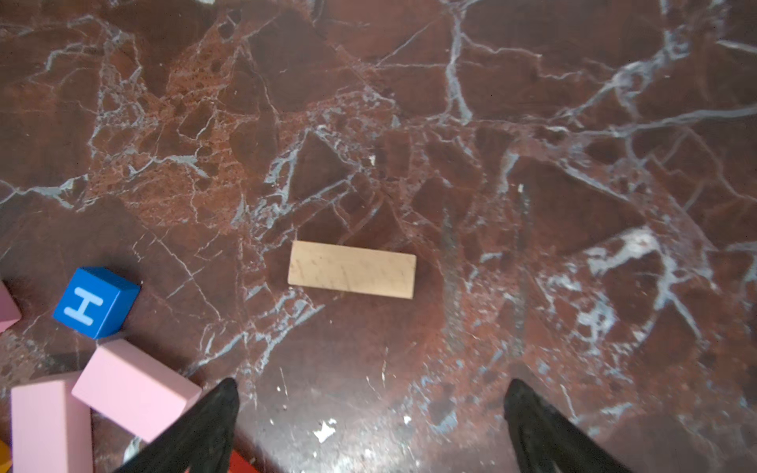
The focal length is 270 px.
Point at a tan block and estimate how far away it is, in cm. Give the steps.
Pixel: (352, 269)
Edge pixels: (289, 262), (415, 277)
Apparent size = √((415 − 289)² + (277 − 262)²) = 127 px
Physical size ≈ 7.6 cm
Distance from the camera = focal length × physical size / apparent size = 270 × 7.6 / 127 = 16.2 cm
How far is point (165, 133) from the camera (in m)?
0.18
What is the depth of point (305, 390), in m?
0.17
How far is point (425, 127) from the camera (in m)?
0.18
